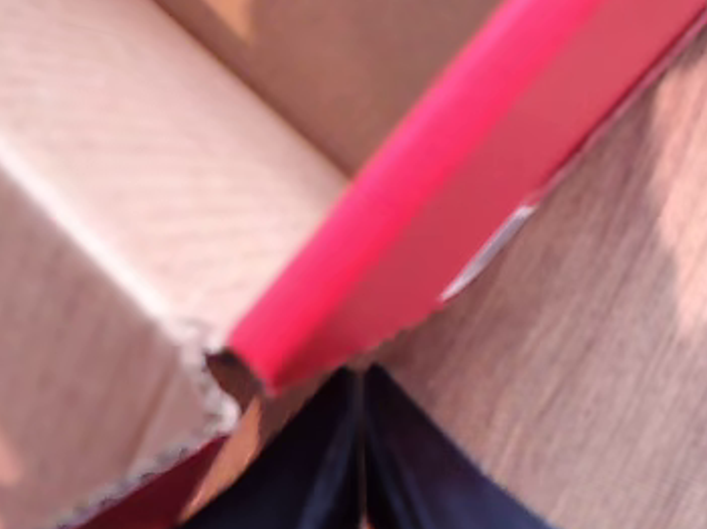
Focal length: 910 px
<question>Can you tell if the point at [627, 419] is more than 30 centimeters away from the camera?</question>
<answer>No</answer>
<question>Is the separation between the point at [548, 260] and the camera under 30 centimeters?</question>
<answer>Yes</answer>
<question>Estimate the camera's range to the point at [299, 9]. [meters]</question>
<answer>0.199 meters</answer>
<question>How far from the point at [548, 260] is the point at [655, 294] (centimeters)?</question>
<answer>2.1 centimeters</answer>
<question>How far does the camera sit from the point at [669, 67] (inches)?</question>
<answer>7.0 inches</answer>
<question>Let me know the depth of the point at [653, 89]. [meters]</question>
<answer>0.178 meters</answer>
